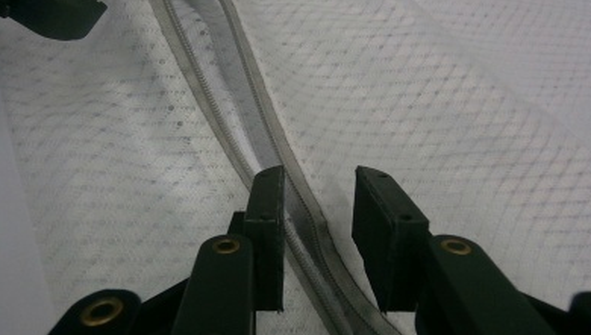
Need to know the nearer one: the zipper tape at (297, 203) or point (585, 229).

The zipper tape at (297, 203)

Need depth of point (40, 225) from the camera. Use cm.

10.2cm

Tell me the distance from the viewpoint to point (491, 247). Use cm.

12.6cm

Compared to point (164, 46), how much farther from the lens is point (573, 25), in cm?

6.5cm

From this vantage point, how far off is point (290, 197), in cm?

10.7cm

